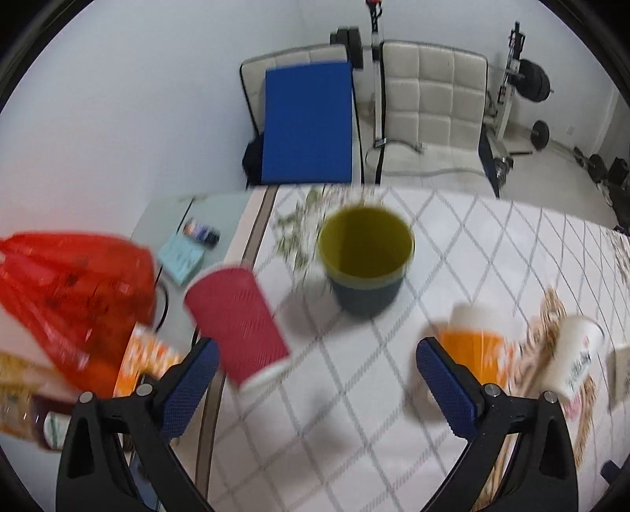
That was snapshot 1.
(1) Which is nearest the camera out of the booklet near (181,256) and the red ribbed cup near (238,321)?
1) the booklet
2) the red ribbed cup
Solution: 2)
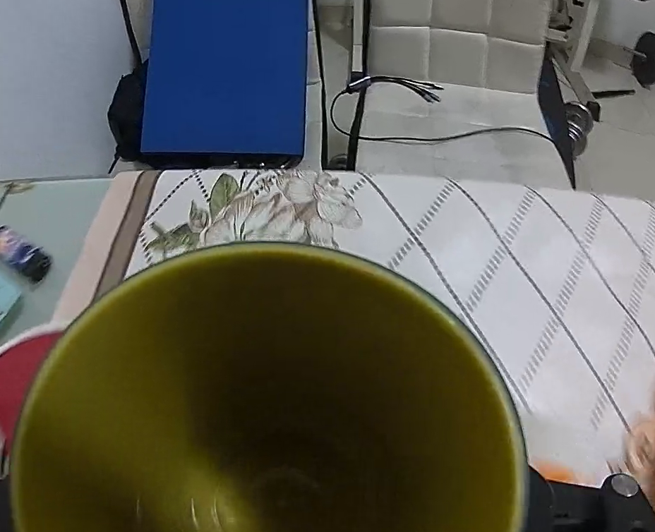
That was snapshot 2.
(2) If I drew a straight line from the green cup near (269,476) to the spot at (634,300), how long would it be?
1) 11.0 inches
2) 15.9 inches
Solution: 1)
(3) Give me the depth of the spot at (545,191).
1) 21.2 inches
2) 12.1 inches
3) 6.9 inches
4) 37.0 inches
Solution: 2)
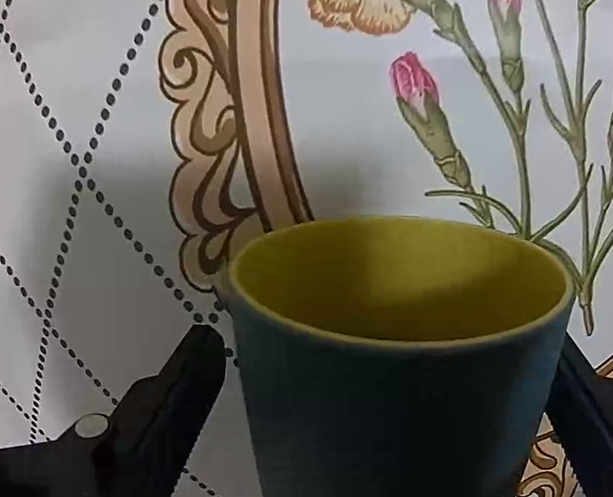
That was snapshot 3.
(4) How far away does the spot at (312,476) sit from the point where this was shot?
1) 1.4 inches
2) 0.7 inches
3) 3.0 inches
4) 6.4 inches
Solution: 3)
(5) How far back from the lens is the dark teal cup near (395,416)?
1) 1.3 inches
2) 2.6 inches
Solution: 2)
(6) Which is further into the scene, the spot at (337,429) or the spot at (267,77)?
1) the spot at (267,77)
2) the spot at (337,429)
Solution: 1)
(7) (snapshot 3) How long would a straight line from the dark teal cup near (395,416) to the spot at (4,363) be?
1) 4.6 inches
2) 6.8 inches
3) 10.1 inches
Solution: 2)
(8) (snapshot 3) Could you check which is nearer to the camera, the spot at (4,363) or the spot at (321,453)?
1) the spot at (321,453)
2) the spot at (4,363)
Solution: 1)
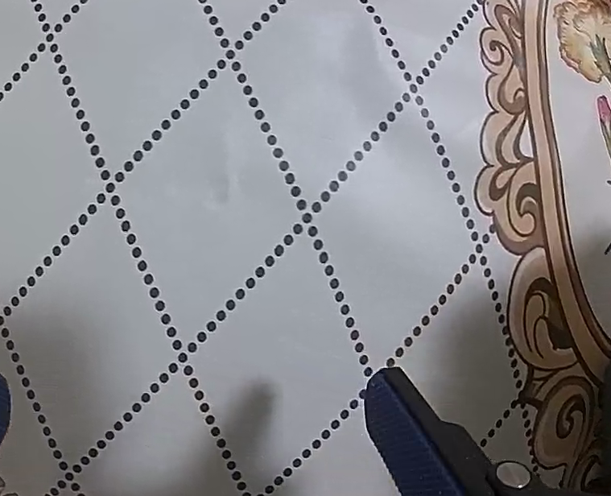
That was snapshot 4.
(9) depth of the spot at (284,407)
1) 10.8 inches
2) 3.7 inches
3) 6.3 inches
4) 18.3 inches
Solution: 3)
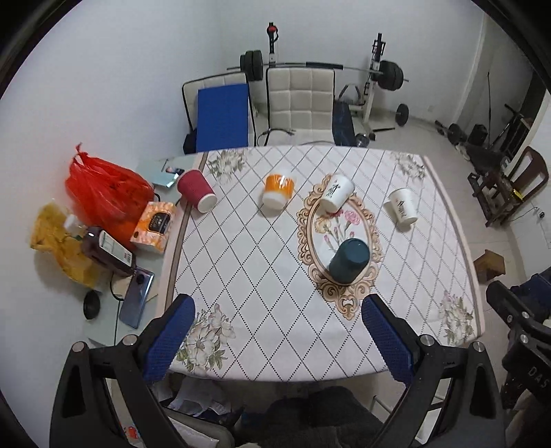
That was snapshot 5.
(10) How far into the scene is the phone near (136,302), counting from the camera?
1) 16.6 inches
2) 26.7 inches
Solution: 1)
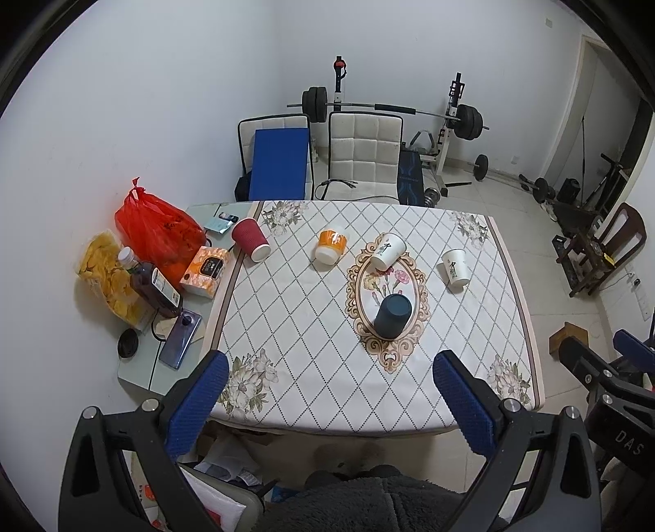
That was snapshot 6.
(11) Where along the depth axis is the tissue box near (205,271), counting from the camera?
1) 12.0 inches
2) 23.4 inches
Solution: 2)
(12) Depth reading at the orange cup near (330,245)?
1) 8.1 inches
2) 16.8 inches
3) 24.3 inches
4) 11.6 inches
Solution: 3)
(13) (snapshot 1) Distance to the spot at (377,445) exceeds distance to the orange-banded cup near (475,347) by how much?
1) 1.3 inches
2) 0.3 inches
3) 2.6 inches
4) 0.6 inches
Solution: 1)
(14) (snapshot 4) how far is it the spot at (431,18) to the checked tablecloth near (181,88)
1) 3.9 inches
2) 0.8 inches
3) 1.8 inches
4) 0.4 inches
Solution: 1)
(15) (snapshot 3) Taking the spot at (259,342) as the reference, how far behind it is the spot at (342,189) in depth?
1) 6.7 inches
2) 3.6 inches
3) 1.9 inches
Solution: 3)
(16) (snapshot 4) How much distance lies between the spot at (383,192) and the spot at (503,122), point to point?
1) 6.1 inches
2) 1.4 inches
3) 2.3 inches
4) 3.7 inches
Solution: 3)
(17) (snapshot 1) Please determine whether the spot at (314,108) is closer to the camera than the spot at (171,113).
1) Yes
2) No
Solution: 2)
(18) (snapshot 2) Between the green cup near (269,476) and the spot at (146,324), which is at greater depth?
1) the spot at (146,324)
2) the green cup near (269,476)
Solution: 2)
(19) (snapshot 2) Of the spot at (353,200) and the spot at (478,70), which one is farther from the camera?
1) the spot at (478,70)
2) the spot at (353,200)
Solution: 1)
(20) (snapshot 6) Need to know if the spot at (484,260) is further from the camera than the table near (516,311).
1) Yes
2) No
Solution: 1)
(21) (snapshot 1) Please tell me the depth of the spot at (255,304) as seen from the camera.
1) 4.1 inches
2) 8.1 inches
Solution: 2)
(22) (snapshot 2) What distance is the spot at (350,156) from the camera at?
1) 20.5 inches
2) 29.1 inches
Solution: 2)
